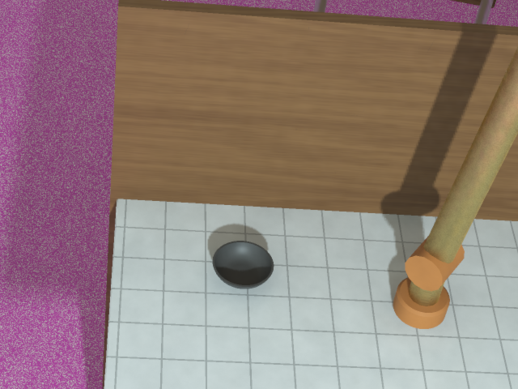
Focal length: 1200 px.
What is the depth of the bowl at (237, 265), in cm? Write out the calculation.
Physical size: about 8.6 cm
Edges: (213, 265), (273, 265)
Size in pixels = 273 - 213 = 60 px
Distance = focal length * physical size / size in pixels = 1200 * 8.6 / 60 = 172.0 cm
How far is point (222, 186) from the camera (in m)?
1.796
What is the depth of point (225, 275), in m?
1.715
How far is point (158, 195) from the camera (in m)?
1.805
